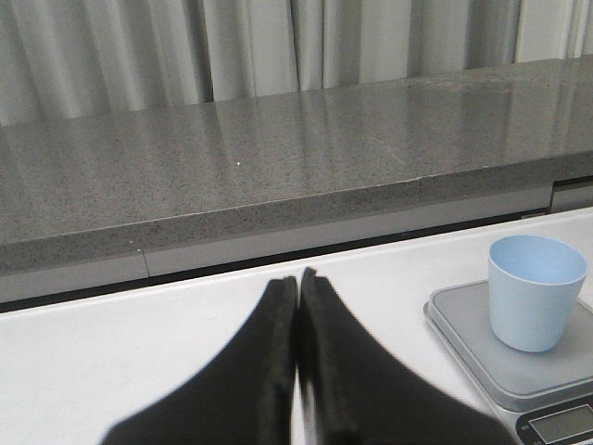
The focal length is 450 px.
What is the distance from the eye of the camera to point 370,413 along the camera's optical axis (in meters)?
0.059

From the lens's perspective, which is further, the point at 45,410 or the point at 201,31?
the point at 201,31

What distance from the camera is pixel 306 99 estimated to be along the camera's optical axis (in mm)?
1085

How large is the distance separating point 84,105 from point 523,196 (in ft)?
3.108

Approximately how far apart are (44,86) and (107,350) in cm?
78.2

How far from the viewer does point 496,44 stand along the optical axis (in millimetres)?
1230

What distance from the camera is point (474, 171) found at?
0.625 metres

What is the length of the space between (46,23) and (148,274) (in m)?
0.678

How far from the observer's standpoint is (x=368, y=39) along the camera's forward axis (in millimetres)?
1192

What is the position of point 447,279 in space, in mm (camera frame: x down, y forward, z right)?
(96, 565, 187)

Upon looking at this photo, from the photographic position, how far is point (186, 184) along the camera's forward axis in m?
0.663

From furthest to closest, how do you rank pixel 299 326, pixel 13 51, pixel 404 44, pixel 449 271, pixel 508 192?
pixel 404 44
pixel 13 51
pixel 508 192
pixel 449 271
pixel 299 326

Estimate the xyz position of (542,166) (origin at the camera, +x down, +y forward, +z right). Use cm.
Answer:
(-5.0, 64.1, 34.3)

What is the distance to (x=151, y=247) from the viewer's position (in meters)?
0.583

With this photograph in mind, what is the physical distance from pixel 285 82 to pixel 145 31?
1.139 feet

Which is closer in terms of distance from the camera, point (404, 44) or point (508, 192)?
point (508, 192)

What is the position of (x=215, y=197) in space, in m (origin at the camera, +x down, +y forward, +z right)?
(-0.007, 0.613, -0.111)

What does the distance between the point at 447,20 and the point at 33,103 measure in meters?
1.041

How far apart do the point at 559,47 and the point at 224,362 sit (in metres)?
1.432

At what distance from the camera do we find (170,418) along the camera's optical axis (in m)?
0.058

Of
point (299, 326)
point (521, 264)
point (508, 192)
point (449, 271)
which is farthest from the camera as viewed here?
point (508, 192)

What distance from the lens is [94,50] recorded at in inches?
41.22

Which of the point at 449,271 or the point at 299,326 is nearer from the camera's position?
the point at 299,326
